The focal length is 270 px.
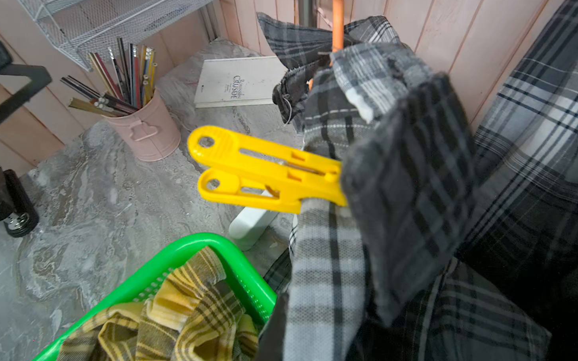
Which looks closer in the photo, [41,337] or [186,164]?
[41,337]

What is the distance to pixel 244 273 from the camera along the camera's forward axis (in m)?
0.314

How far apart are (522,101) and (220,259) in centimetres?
34.4

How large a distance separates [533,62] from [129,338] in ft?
1.489

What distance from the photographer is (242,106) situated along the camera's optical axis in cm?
60.7

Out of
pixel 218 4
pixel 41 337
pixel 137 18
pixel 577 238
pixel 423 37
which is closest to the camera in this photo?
pixel 577 238

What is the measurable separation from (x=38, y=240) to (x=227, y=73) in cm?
45.9

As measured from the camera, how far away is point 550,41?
0.194m

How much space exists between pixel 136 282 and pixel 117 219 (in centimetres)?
20.4

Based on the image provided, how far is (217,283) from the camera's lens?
0.311 m

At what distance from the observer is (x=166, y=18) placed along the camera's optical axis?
0.562 meters

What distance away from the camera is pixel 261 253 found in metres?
0.429

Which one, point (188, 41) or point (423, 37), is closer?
point (423, 37)

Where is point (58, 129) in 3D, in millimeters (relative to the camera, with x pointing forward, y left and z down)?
(589, 481, -104)

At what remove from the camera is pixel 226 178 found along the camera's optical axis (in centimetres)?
8.9

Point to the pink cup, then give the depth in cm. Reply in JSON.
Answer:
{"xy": [147, 130], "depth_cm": 48.3}

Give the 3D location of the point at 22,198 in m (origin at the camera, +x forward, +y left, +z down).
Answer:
(0.508, 0.466, 0.026)

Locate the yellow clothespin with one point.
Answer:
(269, 173)

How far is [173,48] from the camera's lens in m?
0.684
